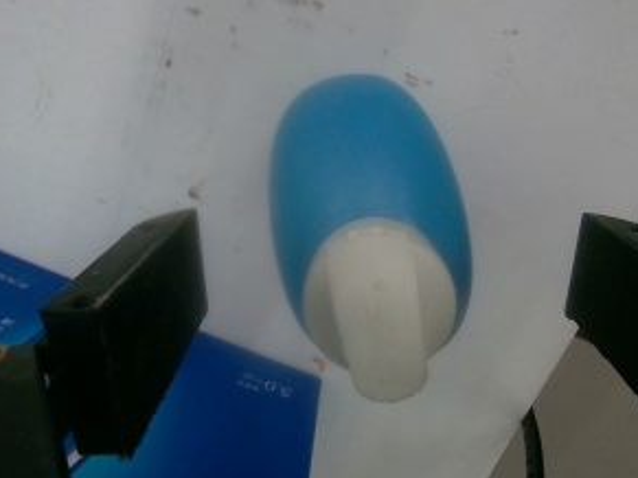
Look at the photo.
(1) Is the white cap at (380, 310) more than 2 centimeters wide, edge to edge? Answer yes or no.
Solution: Yes.
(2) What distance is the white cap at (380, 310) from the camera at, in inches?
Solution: 3.6 inches.
